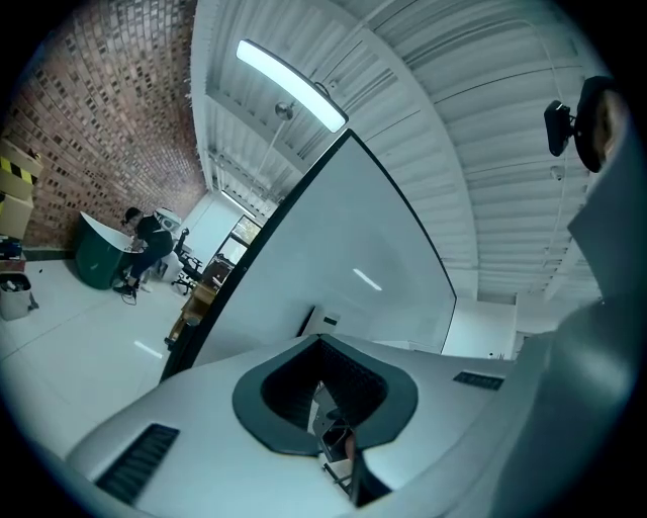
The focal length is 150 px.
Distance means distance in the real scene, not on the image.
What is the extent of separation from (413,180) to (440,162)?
1.264 ft

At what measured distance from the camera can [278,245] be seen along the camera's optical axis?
0.28 metres

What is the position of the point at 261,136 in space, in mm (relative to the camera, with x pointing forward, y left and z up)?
(1755, 824, 1657)

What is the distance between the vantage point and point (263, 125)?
1739mm

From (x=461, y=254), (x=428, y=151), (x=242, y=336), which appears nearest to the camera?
(x=242, y=336)

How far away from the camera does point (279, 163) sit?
7.793 feet

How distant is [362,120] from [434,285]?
1631 millimetres

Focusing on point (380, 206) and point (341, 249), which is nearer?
point (341, 249)

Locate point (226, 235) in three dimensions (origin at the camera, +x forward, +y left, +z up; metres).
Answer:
(4.281, 2.873, 0.579)

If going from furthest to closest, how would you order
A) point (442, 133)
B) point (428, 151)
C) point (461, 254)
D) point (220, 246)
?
point (220, 246) → point (461, 254) → point (428, 151) → point (442, 133)

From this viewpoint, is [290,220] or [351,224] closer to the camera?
[290,220]

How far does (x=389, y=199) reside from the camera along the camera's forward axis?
0.47 meters

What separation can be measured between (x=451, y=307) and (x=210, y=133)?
173.06 inches

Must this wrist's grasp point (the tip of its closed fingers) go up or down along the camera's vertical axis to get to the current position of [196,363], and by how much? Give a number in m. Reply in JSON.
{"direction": "down", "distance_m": 0.137}

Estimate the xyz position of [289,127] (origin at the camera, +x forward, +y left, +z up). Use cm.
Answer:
(166.8, 40.3, 167.1)

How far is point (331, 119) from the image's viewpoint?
1.00m

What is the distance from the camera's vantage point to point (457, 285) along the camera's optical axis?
109.86 inches

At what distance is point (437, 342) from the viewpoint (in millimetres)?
684

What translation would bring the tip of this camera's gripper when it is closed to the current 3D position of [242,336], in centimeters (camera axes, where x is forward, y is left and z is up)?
(12.5, 14.6, -9.3)

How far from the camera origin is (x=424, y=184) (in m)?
1.51

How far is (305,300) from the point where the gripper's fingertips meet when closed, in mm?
196

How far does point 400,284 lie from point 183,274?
437.6 centimetres

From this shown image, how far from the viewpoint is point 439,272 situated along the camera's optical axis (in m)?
0.68

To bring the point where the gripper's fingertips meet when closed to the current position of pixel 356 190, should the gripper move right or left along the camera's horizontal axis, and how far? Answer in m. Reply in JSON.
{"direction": "right", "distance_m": 0.089}

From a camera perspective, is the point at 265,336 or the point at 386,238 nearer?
the point at 265,336

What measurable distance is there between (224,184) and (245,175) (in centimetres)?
137.7

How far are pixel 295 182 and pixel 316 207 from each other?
2692 millimetres
